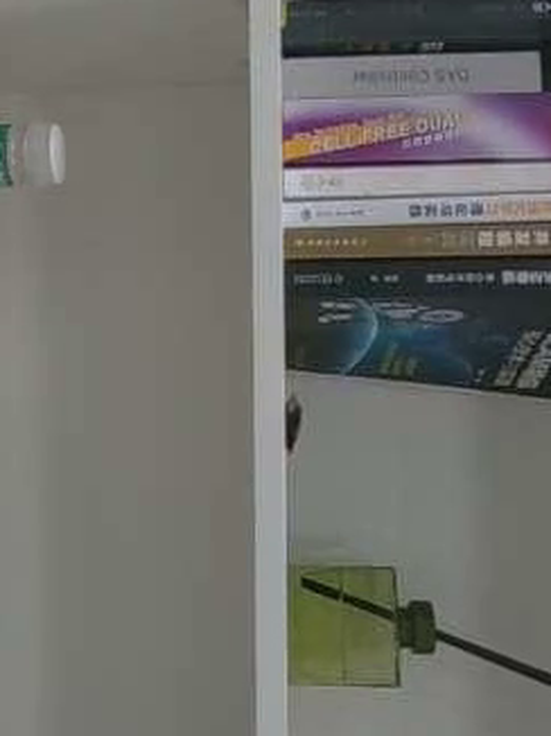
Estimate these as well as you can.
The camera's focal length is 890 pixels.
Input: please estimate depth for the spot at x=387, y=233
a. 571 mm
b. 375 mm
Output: a
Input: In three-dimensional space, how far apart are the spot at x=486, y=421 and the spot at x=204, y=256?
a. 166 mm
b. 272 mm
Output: b
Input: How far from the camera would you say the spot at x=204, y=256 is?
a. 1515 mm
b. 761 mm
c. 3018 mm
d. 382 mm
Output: b
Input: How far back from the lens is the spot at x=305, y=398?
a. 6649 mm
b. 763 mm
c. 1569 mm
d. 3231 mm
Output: b
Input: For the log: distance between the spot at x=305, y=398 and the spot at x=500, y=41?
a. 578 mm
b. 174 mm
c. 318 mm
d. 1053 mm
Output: c
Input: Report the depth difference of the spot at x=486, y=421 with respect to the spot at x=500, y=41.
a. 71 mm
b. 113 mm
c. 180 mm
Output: c
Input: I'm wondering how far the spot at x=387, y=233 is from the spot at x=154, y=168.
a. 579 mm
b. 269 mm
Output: b
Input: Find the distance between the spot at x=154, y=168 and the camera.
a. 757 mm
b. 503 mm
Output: a
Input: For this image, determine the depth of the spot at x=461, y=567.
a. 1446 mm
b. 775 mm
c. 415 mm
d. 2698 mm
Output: b
